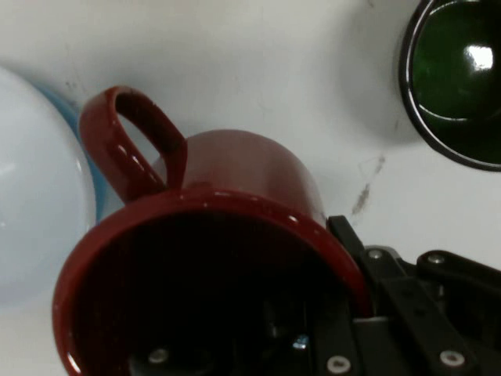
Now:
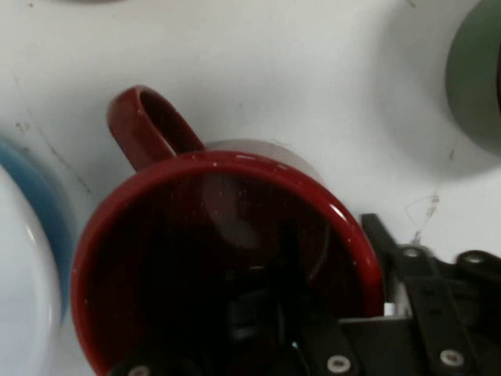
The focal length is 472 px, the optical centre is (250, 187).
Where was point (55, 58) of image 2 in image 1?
[96, 33]
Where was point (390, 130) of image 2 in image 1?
[349, 103]
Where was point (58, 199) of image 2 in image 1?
hidden
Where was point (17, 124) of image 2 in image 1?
[67, 83]
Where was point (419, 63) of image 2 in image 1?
[374, 52]
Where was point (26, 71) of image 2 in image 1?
[74, 42]
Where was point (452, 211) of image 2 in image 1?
[394, 170]
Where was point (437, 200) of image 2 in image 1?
[383, 160]
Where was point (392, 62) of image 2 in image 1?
[353, 49]
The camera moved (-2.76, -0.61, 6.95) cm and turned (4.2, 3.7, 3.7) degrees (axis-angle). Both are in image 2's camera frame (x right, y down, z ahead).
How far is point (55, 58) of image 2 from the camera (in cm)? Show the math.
In image 1: (96, 33)
Lens distortion: small
With the camera's turn undone = (96, 33) rotated by (-4.2, -3.7, -3.7) degrees = (56, 78)
Parallax in y = 78 − 58 = 20 px
Pixels from centre = 78 − 187 = -109 px
Depth = (focal length × move down − pixels from centre × move ahead) / parallax = (472 × (-0.61) − (-109) × 6.95) / 20 = (-287.92 − (-757.55)) / 20 = 469.63 / 20 = 23.5 cm
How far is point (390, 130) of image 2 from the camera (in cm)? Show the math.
In image 1: (349, 103)
Lens distortion: small
With the camera's turn undone = (349, 103) rotated by (-4.2, -3.7, -3.7) degrees = (312, 134)
Parallax in x = 312 − 390 = -78 px
Pixels from centre = 312 − 250 = 62 px
Depth = (focal length × move right − pixels from centre × move ahead) / parallax = (472 × (-2.76) − 62 × 6.95) / (-78) = (-1302.72 − 430.9) / (-78) = -1733.62 / (-78) = 22.2 cm
